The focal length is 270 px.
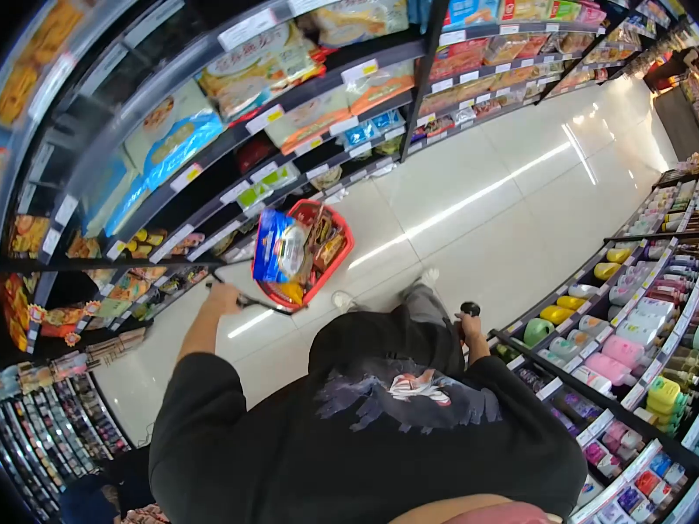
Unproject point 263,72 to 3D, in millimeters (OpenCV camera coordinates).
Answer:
(-197, -423, 469)

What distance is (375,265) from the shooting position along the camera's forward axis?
1.475 metres

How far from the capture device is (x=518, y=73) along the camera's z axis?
80.5 cm

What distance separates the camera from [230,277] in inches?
49.86

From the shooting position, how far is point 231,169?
0.805 metres

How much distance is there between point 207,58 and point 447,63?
73.4cm

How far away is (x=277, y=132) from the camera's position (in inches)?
27.48

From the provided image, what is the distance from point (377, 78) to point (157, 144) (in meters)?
0.631

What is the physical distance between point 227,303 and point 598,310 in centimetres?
153.9

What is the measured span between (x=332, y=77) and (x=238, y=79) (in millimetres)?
225

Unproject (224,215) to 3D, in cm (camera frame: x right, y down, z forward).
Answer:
(-51.6, -18.9, 100.8)

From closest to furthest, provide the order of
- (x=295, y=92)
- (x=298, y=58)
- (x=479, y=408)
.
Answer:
(x=479, y=408)
(x=298, y=58)
(x=295, y=92)

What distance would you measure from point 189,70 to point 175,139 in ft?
0.735

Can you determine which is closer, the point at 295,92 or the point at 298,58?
the point at 298,58

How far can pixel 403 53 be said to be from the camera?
0.522 m

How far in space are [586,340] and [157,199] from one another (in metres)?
1.621

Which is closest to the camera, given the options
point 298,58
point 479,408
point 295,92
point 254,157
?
point 479,408

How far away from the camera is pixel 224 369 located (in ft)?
1.160

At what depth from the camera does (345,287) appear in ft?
4.692

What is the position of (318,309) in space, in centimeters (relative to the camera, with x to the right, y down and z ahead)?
(-16.6, 25.8, 143.2)

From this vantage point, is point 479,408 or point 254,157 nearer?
point 479,408

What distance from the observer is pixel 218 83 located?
0.453 meters
